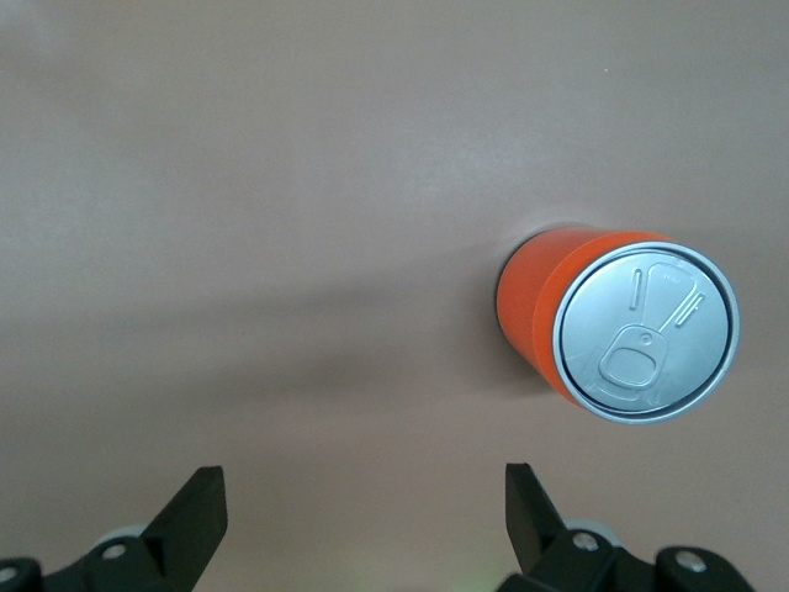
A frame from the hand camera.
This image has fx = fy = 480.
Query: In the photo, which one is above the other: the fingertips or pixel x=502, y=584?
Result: the fingertips
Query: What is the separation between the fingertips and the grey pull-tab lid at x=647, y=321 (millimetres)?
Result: approximately 341mm
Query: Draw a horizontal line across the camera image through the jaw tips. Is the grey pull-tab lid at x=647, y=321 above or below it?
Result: above
